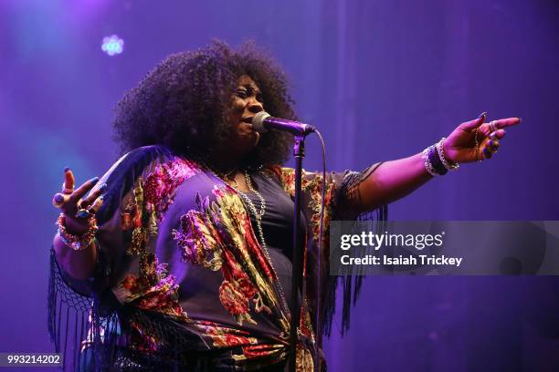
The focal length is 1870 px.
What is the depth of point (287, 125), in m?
4.37
